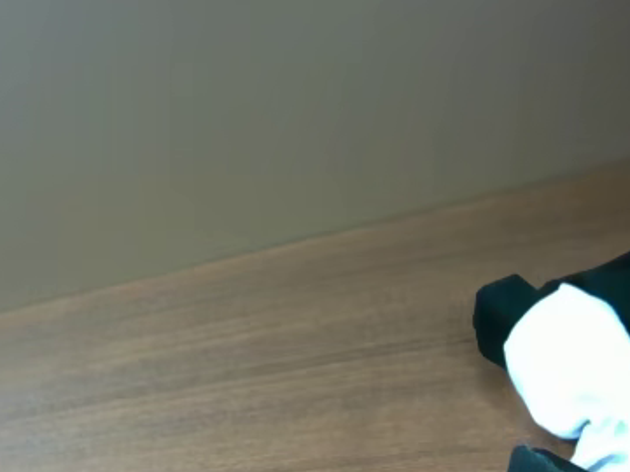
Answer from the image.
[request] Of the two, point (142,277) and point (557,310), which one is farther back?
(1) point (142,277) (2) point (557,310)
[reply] 1
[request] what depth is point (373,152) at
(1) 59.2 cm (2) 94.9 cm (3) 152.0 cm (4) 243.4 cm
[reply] 1
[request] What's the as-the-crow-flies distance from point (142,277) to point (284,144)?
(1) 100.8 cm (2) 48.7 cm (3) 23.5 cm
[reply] 3
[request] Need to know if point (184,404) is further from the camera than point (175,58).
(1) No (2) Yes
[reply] 1
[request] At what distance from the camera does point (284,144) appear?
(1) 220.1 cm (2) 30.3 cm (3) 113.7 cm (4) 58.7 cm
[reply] 4
